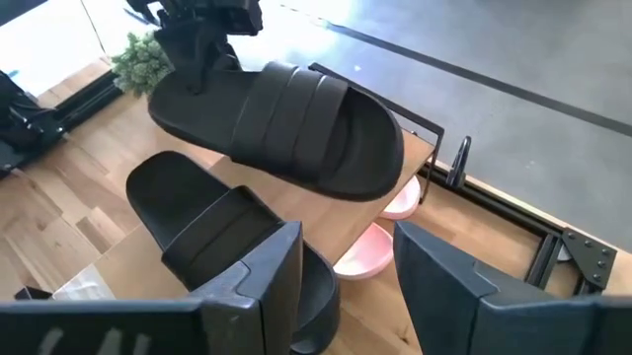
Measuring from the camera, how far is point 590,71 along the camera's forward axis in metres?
1.76

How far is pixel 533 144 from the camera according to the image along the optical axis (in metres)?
1.53

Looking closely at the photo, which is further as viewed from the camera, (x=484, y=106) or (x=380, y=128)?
(x=484, y=106)

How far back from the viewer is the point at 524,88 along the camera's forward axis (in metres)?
1.74

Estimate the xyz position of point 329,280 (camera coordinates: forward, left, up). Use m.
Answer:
(0.278, -0.006, -0.089)

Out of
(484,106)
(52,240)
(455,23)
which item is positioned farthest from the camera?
(455,23)

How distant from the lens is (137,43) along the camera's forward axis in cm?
58.4

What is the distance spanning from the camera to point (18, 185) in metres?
0.61

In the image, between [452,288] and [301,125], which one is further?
[301,125]

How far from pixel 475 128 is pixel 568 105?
0.51m

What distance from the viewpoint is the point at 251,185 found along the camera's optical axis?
0.38 metres

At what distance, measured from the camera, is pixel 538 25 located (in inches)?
79.70

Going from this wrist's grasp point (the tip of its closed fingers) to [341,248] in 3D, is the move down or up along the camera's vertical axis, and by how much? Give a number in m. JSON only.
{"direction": "down", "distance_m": 0.054}

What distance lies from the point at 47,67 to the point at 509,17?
2459 mm

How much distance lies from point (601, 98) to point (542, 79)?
11.32 inches

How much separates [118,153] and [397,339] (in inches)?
23.83

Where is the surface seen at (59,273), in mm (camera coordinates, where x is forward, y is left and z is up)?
(499, 414, -151)

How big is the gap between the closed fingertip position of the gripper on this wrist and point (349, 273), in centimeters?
34.0

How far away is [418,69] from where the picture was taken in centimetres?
191.7

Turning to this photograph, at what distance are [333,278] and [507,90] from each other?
186.8cm

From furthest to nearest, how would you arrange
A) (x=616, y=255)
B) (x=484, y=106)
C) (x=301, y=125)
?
(x=484, y=106)
(x=616, y=255)
(x=301, y=125)

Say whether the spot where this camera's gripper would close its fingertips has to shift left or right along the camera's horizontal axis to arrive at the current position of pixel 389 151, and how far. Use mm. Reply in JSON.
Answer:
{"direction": "right", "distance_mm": 47}

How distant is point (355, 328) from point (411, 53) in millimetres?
1934

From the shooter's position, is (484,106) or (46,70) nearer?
(46,70)

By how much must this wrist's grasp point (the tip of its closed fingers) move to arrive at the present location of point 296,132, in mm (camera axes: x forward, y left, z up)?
(153, 31, 55)

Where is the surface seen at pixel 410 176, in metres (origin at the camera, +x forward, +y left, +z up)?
(0.361, -0.099, 0.002)

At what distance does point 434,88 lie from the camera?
5.956 feet
